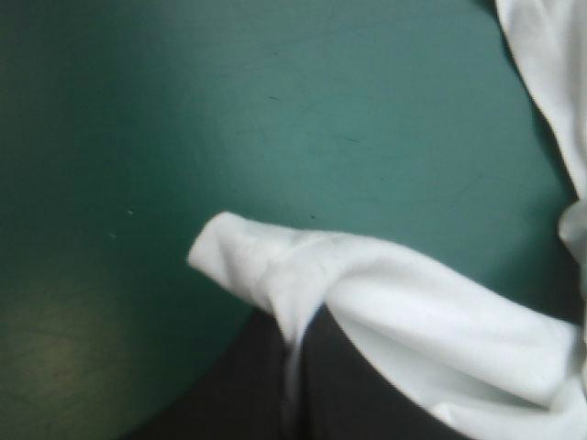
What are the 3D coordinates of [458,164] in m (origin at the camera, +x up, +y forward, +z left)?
(0.017, 0.238, -0.088)

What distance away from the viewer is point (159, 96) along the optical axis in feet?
0.753

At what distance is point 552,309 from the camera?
23.4 cm

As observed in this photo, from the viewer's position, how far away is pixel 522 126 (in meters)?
0.244

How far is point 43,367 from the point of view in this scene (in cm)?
21.0

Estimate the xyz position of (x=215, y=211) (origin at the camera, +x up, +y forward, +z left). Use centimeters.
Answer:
(-0.7, 22.5, 3.7)

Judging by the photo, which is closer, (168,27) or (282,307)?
(282,307)

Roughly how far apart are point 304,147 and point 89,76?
0.370ft

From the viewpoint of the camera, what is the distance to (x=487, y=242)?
0.769ft

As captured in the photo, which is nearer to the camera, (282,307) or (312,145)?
(282,307)

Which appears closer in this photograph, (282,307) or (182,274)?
(282,307)

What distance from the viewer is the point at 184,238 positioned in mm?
222

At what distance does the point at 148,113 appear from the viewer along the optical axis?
228 millimetres

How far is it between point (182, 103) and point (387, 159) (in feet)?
0.356

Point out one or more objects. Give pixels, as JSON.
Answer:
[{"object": "T-shirt", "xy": [240, 256]}]

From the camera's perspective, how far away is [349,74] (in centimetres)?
24.0

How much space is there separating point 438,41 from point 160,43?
14.7 cm

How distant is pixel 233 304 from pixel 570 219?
6.85 inches
